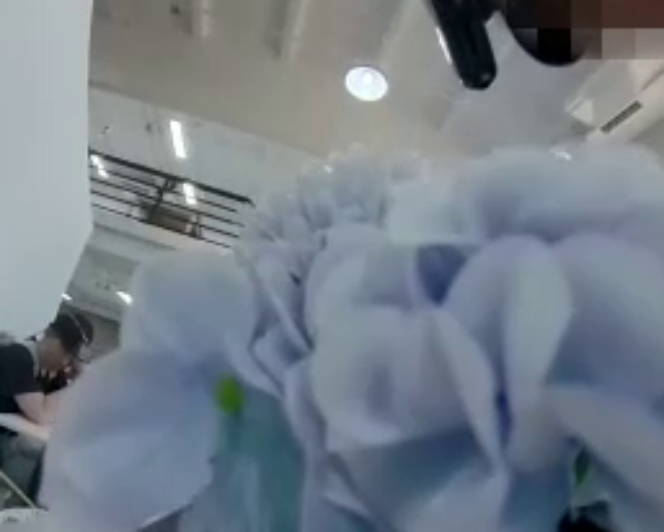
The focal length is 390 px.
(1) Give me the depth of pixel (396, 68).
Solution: Relative to the camera, pixel (396, 68) sits at a depth of 5.50 m.
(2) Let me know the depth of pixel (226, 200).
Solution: The distance from the camera to pixel (226, 200) is 5.79 m.
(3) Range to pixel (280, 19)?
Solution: From where the picture was taken, pixel (280, 19) is about 5.25 m away.
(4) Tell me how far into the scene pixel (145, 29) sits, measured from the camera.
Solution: The z-distance from the camera to pixel (145, 29) is 5.47 m.
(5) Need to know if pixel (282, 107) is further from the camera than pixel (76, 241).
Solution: Yes.
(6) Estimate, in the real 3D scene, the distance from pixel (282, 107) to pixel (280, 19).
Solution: The real-world distance between pixel (282, 107) and pixel (280, 19) is approximately 1.32 m.
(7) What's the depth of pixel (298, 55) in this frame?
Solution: Pixel (298, 55) sits 5.83 m from the camera.
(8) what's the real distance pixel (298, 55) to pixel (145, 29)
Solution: From pixel (298, 55) to pixel (145, 29) it is 2.47 m.
